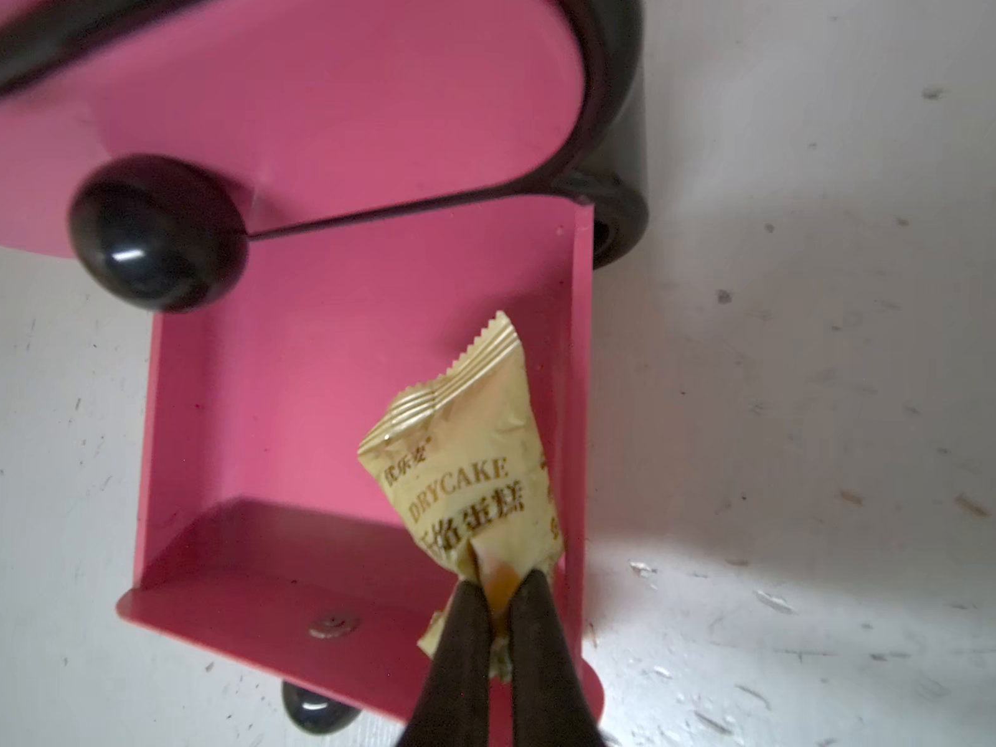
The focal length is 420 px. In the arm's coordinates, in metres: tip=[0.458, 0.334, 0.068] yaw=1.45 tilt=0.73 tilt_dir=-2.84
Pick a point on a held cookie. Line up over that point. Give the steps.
Held cookie: pixel (470, 467)
Going straight down, the gripper lands at: (495, 604)
Error right in the image: about -0.002 m
Error up in the image: about 0.029 m
Image right, in the arm's axes = (cos(yaw), sin(yaw)) = (cos(1.45), sin(1.45)) = (0.121, 0.993)
Image up, in the arm's axes = (-sin(yaw), cos(yaw)) = (-0.993, 0.121)
Move = error right * image right + error up * image up = -0.002 * (0.121, 0.993) + 0.029 * (-0.993, 0.121) = (-0.029, 0.002) m
Goal = tip + move = (0.458, 0.334) + (-0.029, 0.002) = (0.429, 0.336) m
Distance to move = sqrt((-0.029)^2 + 0.002^2) = 0.029 m
Lined up to begin with (within 0.02 m)? 0.029 >= 0.02, so no
